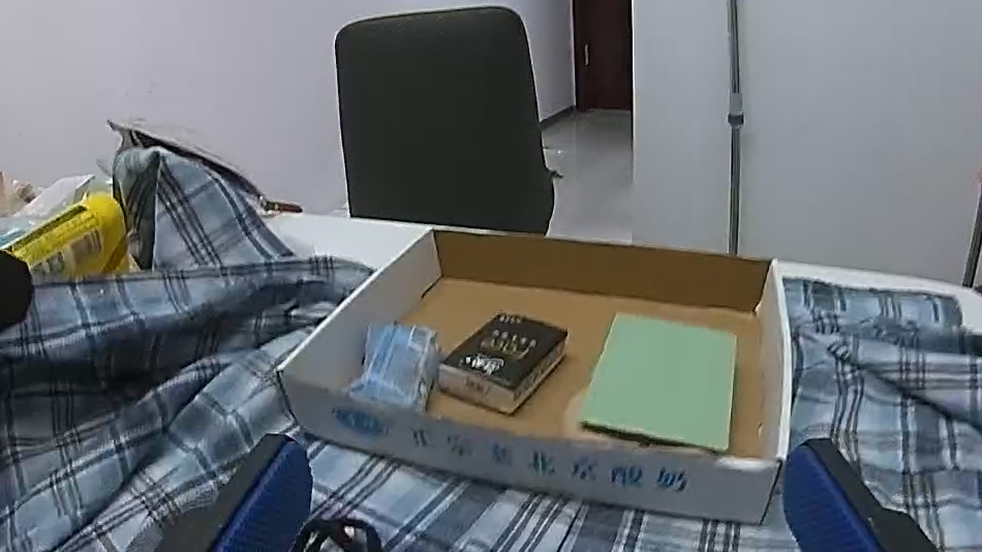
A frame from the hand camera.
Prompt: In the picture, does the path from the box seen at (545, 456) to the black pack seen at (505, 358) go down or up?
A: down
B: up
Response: B: up

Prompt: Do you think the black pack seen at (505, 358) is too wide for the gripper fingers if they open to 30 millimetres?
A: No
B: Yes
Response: B: Yes

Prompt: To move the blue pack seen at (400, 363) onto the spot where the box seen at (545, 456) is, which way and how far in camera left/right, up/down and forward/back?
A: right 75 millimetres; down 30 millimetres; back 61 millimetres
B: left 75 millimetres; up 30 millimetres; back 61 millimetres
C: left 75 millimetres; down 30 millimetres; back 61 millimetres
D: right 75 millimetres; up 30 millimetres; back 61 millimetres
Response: A: right 75 millimetres; down 30 millimetres; back 61 millimetres

